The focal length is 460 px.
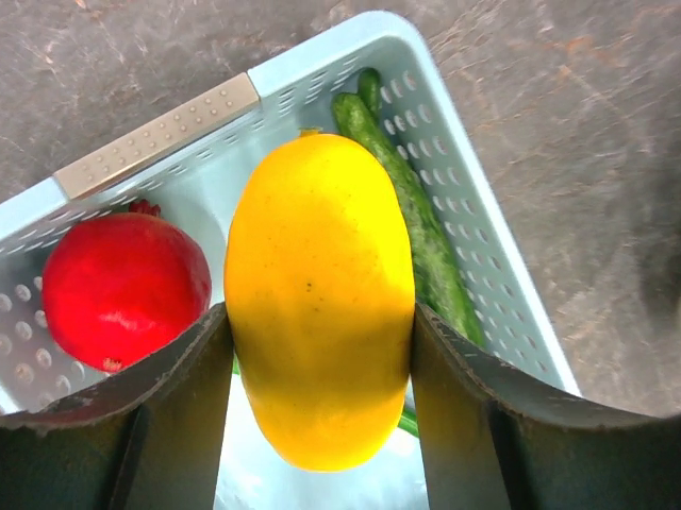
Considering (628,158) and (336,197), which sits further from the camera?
(628,158)

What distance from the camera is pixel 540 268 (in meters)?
0.294

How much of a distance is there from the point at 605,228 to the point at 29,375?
327 millimetres

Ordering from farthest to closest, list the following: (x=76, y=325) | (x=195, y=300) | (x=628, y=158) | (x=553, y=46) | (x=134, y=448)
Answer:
1. (x=628, y=158)
2. (x=553, y=46)
3. (x=195, y=300)
4. (x=76, y=325)
5. (x=134, y=448)

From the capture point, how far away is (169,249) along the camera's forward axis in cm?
20.1

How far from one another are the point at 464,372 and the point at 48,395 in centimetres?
18.2

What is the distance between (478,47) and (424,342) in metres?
0.211

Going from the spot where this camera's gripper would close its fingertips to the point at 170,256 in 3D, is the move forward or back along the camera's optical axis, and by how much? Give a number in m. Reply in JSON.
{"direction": "forward", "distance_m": 0.050}

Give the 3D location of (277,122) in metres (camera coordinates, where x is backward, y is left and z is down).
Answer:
(-0.238, 0.033, -0.069)

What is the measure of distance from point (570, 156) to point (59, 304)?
288mm

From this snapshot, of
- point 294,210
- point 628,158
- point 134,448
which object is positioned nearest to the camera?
point 134,448

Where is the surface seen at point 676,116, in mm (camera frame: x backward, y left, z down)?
(-294, -213, -88)

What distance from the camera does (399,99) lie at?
209 millimetres

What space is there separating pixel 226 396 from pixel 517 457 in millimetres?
83

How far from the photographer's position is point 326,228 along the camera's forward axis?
0.382 feet

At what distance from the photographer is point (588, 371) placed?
31.4cm

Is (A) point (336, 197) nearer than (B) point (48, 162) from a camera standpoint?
Yes

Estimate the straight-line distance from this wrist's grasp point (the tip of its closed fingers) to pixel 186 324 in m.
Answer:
0.082

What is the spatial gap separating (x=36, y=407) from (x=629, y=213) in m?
0.343

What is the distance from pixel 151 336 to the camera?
7.54 inches

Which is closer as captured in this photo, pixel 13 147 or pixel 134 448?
pixel 134 448

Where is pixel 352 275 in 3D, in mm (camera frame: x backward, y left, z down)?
(-117, -3, 5)

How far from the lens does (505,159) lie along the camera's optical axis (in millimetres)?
279

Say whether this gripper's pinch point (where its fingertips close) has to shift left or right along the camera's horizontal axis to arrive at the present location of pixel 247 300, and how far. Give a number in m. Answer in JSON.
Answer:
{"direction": "left", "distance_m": 0.019}

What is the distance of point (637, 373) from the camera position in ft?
1.052

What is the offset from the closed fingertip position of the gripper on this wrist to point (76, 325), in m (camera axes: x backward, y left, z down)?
(-0.035, 0.103, 0.010)

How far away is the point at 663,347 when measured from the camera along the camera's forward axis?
32.1 cm
